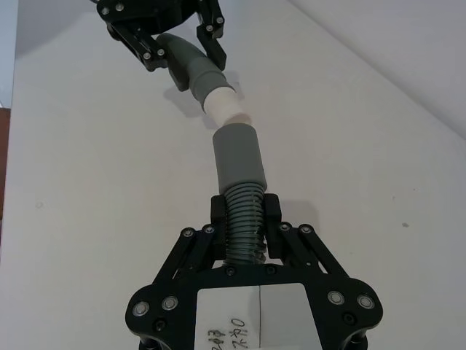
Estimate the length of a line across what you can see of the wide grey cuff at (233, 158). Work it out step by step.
Real span ~ 2.7 cm
Opposite edges: (216, 161), (260, 155)
Apparent span = sqrt((260 - 216)**2 + (161 - 155)**2) = 44 px
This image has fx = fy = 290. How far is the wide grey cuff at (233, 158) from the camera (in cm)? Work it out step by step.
Distance = focal length * real span / apparent span = 290 * 2.7 / 44 = 17.8 cm
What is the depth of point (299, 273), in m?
0.119
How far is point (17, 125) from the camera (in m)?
0.354
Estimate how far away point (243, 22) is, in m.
0.500
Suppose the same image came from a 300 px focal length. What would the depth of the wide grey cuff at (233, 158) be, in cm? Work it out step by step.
Distance = focal length * real span / apparent span = 300 * 2.7 / 44 = 18.4 cm
